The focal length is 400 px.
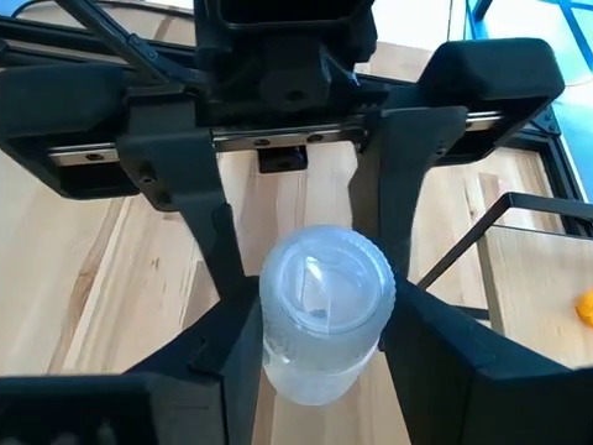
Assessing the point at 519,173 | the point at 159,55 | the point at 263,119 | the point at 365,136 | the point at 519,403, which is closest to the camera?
the point at 519,403

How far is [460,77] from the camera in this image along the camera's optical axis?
14.4 centimetres

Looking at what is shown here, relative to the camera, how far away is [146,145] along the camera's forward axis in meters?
0.124

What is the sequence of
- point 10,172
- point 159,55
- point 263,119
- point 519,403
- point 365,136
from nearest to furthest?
point 519,403 < point 263,119 < point 365,136 < point 10,172 < point 159,55

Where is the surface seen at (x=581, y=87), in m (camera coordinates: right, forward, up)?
(1.528, 2.171, 0.727)

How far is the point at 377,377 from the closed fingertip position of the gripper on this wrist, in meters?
0.277

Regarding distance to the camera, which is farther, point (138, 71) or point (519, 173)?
point (519, 173)

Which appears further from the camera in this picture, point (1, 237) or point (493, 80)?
point (1, 237)

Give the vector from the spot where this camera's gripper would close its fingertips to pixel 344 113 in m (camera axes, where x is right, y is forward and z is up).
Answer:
(0.010, 0.042, 0.060)

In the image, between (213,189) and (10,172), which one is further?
(10,172)

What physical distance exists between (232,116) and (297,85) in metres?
0.024

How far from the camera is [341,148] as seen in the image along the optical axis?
489mm

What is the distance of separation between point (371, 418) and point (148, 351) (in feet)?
0.639

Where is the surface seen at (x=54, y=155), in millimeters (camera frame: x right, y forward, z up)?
(-80, 129, 22)

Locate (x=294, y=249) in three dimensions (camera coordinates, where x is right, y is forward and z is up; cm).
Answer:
(-0.1, 9.8, -0.6)

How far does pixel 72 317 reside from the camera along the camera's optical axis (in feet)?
1.110

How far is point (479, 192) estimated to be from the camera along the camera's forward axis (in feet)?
1.586

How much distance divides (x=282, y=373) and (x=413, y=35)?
662mm

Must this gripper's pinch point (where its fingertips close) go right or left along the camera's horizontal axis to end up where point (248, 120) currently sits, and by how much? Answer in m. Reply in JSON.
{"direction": "left", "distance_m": 0.024}

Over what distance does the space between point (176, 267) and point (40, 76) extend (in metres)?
0.274

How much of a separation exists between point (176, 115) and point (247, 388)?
0.086 m

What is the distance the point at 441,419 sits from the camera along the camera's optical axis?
69 mm

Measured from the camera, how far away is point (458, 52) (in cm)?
14.4

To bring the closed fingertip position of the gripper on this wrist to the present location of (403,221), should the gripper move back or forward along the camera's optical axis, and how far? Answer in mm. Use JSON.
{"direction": "forward", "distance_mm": 55}

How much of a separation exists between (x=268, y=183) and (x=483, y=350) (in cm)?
38.9

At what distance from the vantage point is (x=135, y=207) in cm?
40.4

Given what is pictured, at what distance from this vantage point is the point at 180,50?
1.682ft
